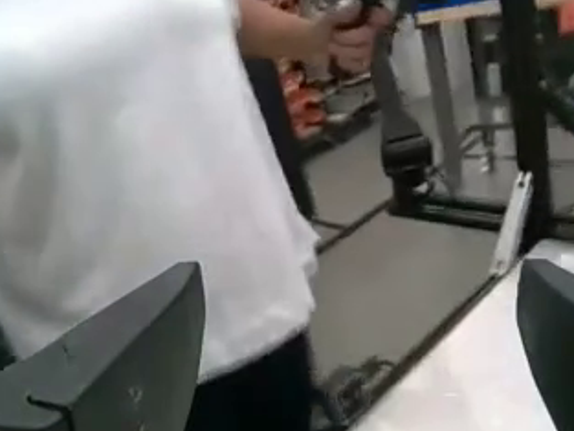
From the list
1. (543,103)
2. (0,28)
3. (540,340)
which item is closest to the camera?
(540,340)

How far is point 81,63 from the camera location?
48.8cm

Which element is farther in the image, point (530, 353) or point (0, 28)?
point (0, 28)

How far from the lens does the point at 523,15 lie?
0.723m

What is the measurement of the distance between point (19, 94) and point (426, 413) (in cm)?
49.1

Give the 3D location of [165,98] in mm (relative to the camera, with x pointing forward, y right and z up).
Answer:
(527, -107, 105)

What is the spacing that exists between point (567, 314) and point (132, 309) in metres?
0.063

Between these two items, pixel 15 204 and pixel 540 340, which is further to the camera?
pixel 15 204

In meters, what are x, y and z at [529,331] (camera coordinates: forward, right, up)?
(0.100, 0.041, -0.020)

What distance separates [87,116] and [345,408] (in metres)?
0.392

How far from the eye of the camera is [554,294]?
90 millimetres

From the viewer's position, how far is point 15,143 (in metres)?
0.489

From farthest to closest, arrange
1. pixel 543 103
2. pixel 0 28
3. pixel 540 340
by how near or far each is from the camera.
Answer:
pixel 543 103 > pixel 0 28 > pixel 540 340

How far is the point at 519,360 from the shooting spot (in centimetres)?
65.1

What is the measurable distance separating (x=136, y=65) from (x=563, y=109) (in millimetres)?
587

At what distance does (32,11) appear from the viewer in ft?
1.597

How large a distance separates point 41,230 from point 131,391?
486 millimetres

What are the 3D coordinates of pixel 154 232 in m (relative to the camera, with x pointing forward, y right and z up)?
(0.534, -0.117, -0.014)

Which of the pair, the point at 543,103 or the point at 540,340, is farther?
the point at 543,103

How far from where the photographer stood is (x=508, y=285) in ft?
2.573

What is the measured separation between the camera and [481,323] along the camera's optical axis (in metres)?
0.727

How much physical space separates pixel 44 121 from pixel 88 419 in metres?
0.467

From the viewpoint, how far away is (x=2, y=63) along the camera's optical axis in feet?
1.548
